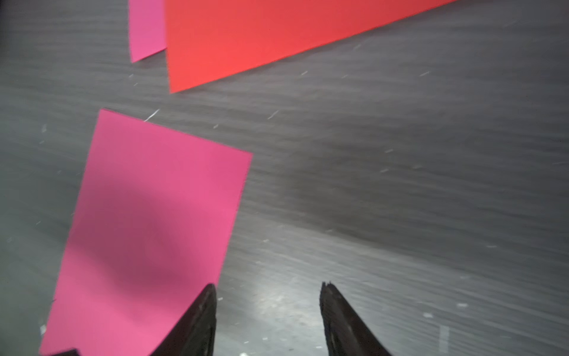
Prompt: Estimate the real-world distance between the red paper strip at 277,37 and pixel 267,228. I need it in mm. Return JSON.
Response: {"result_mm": 158}

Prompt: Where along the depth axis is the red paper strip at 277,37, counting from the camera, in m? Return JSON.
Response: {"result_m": 0.176}

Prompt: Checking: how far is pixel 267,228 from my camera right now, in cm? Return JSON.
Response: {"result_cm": 17.5}

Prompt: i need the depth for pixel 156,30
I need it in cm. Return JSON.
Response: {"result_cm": 21.8}

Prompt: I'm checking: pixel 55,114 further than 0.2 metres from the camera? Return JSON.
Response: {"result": true}

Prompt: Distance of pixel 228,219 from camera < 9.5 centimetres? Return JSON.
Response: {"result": false}

